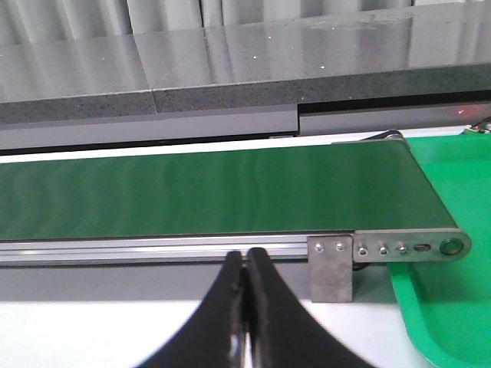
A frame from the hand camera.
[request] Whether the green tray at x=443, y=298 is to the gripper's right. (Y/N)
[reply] Y
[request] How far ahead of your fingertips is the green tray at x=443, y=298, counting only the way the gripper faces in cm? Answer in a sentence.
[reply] Projected onto the approach axis, the distance from the fingertips to the green tray at x=443, y=298 comes to 15.2 cm.
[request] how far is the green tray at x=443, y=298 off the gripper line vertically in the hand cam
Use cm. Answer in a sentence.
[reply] The TCP, moving up or down in the tool frame to center on the green tray at x=443, y=298, needs to go 12.7 cm down.
